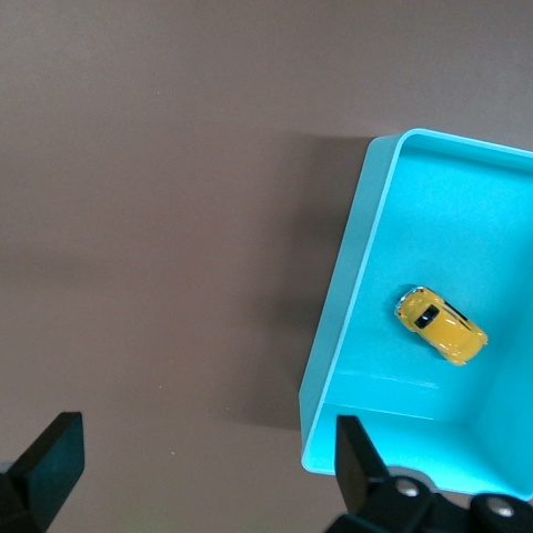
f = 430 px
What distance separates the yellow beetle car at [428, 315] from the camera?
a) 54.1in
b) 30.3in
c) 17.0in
c) 17.0in
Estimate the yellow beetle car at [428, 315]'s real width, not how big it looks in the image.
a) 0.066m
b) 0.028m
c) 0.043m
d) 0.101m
c) 0.043m
